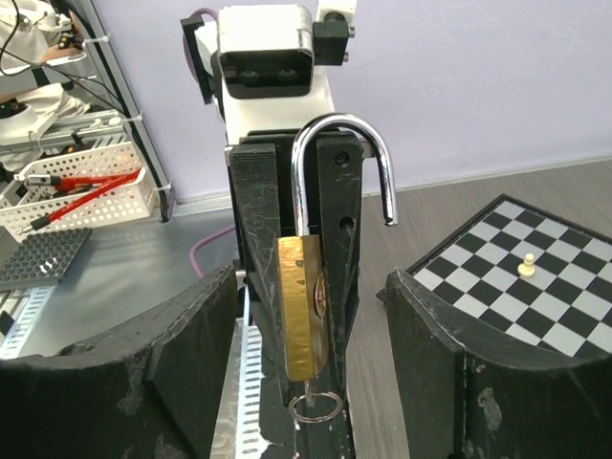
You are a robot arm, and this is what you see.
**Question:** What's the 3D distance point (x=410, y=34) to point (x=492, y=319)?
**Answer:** 0.475 m

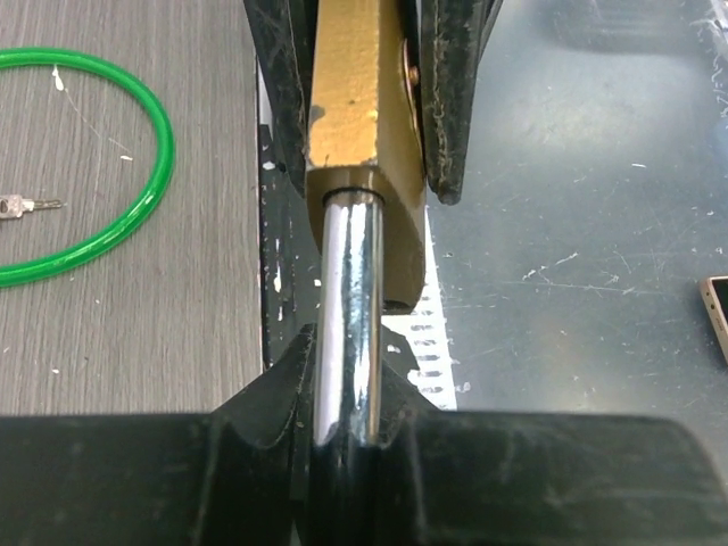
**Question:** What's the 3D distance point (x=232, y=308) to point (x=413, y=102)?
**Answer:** 0.276 m

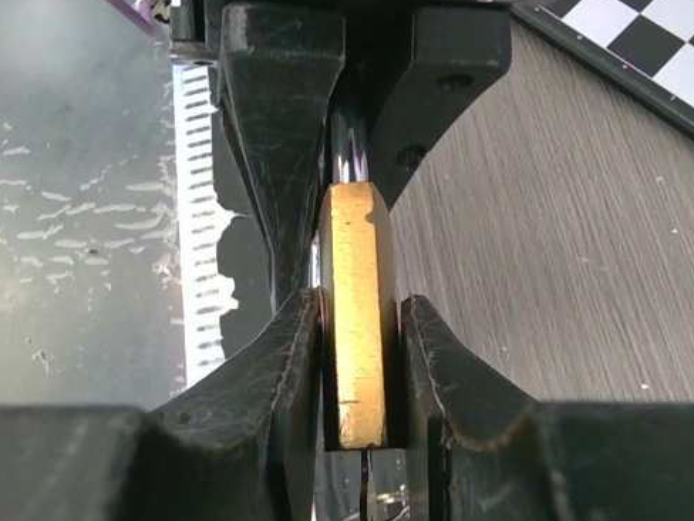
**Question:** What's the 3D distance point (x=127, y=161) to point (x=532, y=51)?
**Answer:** 0.291 m

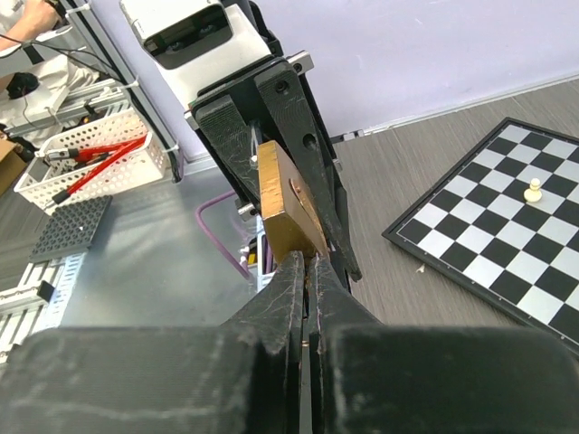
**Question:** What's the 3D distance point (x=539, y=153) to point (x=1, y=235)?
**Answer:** 2.797 m

